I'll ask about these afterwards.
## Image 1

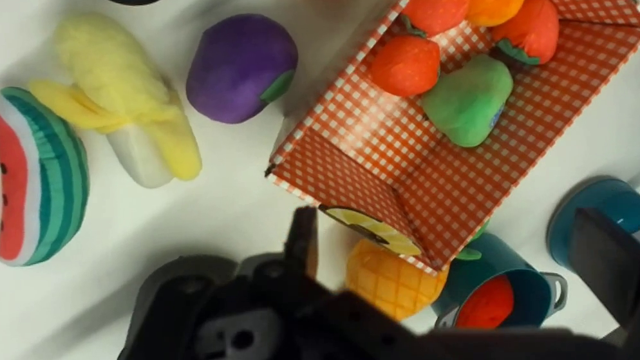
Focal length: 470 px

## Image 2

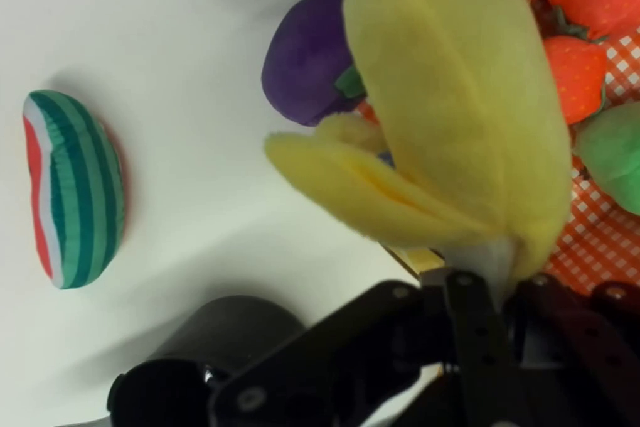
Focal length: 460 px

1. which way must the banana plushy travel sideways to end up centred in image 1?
right
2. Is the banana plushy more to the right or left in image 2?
right
